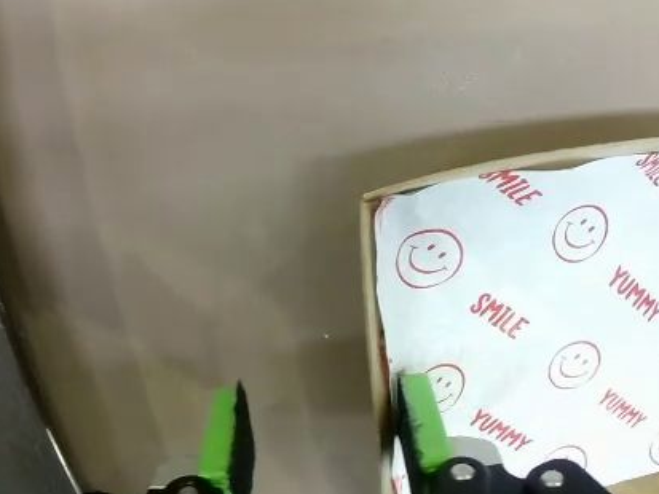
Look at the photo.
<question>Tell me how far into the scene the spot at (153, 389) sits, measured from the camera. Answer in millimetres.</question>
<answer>169 mm</answer>
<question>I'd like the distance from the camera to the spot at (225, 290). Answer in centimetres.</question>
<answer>15.8 cm</answer>
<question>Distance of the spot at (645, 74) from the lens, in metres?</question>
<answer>0.140 m</answer>
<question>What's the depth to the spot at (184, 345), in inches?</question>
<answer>6.4 in</answer>
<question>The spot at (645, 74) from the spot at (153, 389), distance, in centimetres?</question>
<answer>17.2 cm</answer>
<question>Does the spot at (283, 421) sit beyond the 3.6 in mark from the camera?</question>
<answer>yes</answer>
